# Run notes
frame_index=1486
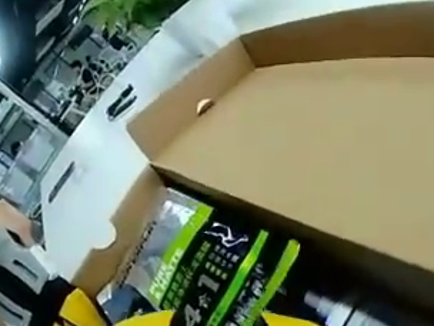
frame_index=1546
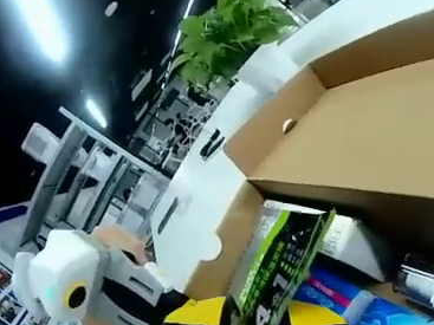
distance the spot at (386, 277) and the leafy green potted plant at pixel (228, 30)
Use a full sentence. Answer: In the real scene, the spot at (386, 277) and the leafy green potted plant at pixel (228, 30) are separated by 24.1 inches, point to point.
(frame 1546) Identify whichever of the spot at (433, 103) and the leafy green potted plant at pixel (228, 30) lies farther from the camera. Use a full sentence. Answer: For the spot at (433, 103) versus the leafy green potted plant at pixel (228, 30), the deeper object is the leafy green potted plant at pixel (228, 30).
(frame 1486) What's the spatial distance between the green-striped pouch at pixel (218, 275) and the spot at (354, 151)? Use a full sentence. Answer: The distance from the green-striped pouch at pixel (218, 275) to the spot at (354, 151) is 3.7 inches.
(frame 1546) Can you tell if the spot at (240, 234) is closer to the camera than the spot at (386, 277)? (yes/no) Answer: No
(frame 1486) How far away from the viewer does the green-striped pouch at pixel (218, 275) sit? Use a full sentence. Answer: The camera is separated from the green-striped pouch at pixel (218, 275) by 6.1 inches.
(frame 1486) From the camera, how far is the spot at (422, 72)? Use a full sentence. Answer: The spot at (422, 72) has a depth from the camera of 5.9 inches.
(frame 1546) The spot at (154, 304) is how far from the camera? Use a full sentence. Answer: The spot at (154, 304) appears at a camera distance of 7.5 inches.
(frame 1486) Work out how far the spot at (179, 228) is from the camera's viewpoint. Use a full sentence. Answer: Seen from the camera, the spot at (179, 228) lies at a depth of 8.2 inches.
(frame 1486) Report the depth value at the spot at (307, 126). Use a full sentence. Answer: The estimated depth of the spot at (307, 126) from the camera is 6.6 inches.
